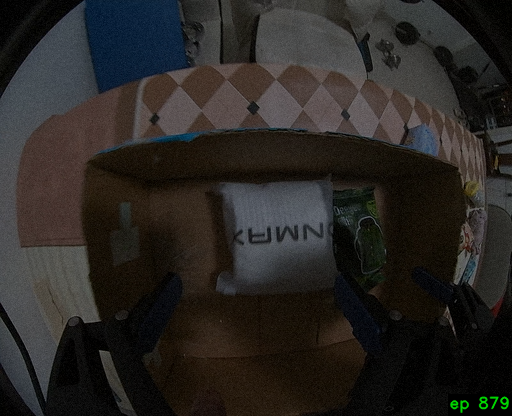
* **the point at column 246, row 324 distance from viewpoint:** 0.191 m
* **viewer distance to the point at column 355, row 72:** 0.520 m
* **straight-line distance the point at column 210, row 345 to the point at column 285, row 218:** 0.175 m
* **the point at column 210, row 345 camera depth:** 0.191 m
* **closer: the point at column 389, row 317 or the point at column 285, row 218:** The point at column 389, row 317
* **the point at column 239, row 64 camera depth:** 0.212 m
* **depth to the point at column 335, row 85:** 0.225 m
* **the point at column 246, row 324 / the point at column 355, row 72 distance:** 0.831 m
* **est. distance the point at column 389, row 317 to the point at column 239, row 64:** 0.306 m
